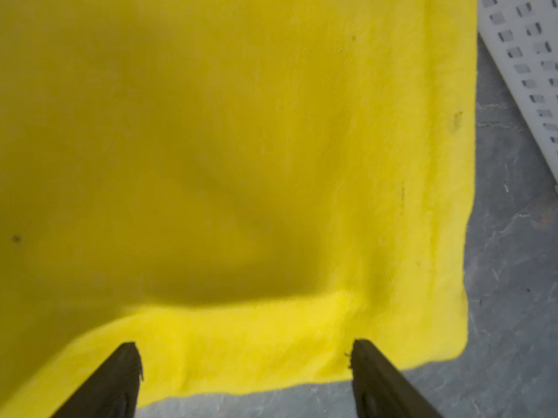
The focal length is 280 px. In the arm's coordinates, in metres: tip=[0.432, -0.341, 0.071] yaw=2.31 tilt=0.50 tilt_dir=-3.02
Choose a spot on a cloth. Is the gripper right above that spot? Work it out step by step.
Cloth: pixel (222, 232)
Where the gripper would land: (215, 313)
Gap right in the image ≈ 0.003 m
Gap up in the image ≈ 0.033 m
Image right, in the arm's axes = (cos(yaw), sin(yaw)) = (cos(2.31), sin(2.31)) = (-0.674, 0.739)
Image up, in the arm's axes = (-sin(yaw), cos(yaw)) = (-0.739, -0.674)
Move = gap right × image right + gap up × image up = 0.003 × (-0.674, 0.739) + 0.033 × (-0.739, -0.674) = (-0.026, -0.020) m
Target = tip + move = (0.432, -0.341) + (-0.026, -0.020) = (0.406, -0.361) m
Length of the move = √((-0.026)² + (-0.020)²) = 0.033 m
Lined up (within 0.02 m)? 0.033 ≥ 0.02, so no
